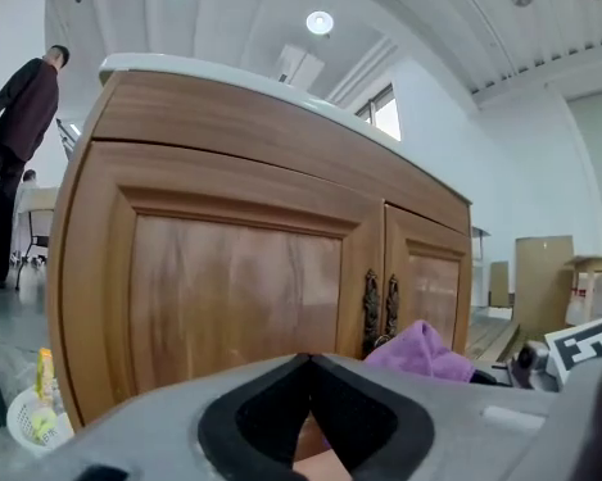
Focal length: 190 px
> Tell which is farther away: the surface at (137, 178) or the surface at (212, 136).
The surface at (212, 136)
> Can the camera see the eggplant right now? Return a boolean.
False
